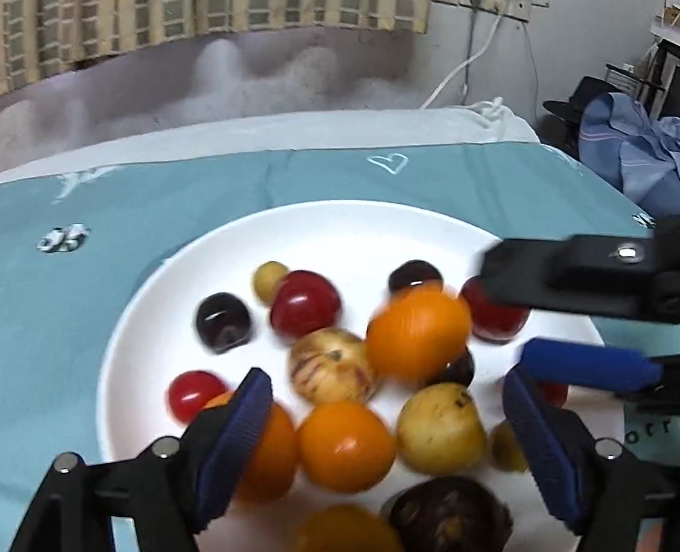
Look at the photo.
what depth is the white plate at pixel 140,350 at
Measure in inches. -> 6.7 in
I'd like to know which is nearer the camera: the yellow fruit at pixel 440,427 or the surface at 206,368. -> the yellow fruit at pixel 440,427
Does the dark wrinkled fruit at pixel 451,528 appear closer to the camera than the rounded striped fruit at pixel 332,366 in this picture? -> yes
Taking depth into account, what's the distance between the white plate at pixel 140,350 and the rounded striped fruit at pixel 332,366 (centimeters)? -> 10.0 cm
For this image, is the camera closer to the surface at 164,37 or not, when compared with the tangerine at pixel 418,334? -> no
